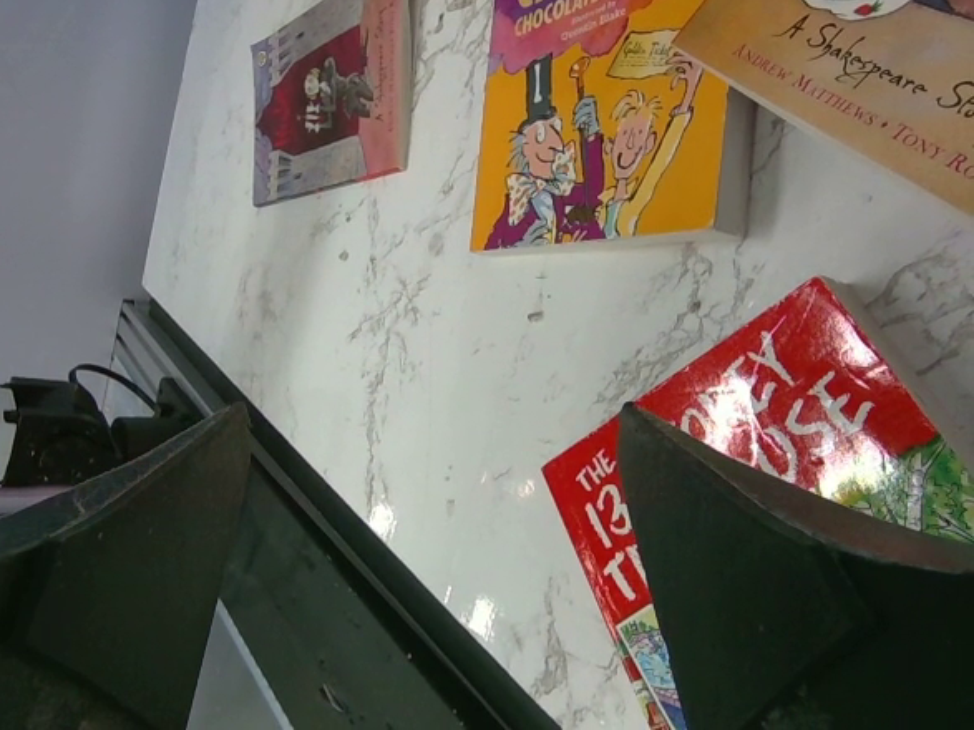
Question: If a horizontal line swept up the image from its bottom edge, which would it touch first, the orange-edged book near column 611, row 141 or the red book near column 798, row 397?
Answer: The red book

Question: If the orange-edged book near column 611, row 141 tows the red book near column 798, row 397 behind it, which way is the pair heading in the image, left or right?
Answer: Left

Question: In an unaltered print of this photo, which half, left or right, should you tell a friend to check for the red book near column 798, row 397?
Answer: Right

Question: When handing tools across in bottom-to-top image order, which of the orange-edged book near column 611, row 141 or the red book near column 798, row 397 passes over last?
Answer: The orange-edged book

